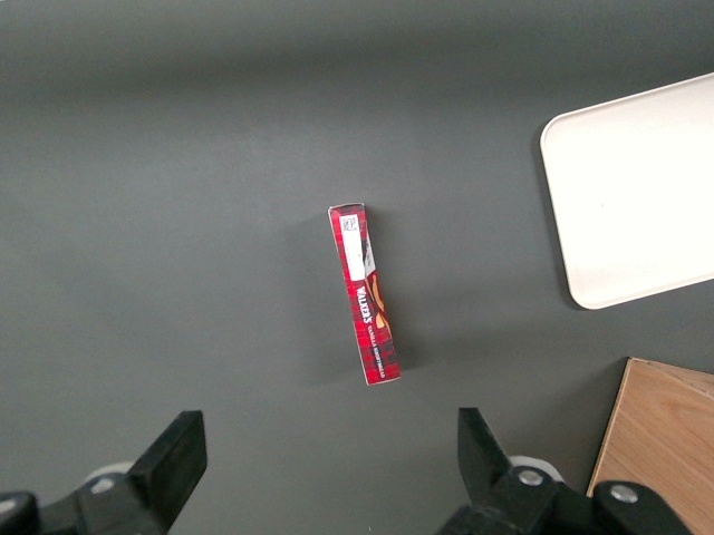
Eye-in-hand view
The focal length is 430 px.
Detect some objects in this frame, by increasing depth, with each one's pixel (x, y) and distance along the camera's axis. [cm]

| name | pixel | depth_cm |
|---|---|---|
| red Walkers cookie box | [372, 327] | 49.8 |
| brown wooden box | [659, 434] | 52.6 |
| white tray | [630, 180] | 57.3 |

